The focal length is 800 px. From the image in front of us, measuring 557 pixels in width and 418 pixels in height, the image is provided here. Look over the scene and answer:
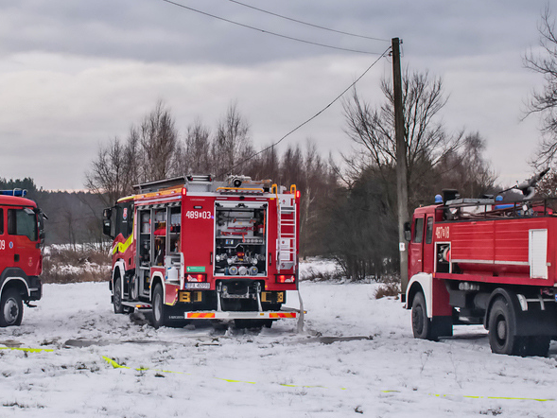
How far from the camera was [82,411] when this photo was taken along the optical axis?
753 cm

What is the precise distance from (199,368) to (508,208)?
5934 mm

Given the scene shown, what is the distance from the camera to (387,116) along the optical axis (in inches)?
1220

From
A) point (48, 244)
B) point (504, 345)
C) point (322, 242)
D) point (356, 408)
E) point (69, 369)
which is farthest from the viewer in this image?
point (48, 244)

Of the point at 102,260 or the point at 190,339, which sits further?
the point at 102,260

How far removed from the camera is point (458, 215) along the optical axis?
1498 centimetres

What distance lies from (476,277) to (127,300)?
25.8 feet

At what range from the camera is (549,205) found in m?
12.7

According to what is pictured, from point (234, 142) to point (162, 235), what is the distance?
104 ft

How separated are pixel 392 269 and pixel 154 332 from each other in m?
18.2

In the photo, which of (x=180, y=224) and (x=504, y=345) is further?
(x=180, y=224)

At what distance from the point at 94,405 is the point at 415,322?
30.5 ft

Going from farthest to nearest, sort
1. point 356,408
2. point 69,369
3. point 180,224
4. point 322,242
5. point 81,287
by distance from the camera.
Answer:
point 322,242 → point 81,287 → point 180,224 → point 69,369 → point 356,408

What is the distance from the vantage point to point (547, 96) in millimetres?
33985

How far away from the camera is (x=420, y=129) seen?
31.0 meters

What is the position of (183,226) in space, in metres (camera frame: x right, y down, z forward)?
(-1.81, 0.34, 15.25)

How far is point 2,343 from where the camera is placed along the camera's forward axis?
42.6 ft

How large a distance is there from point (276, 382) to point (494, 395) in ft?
7.92

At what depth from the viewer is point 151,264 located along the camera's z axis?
16.7 meters

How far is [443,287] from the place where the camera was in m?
15.3

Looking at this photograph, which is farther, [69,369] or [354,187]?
[354,187]

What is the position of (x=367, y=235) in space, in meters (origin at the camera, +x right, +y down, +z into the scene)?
(3.43, 1.02, 31.89)

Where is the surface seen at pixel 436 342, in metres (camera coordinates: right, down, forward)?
(2.78, 2.38, 14.63)
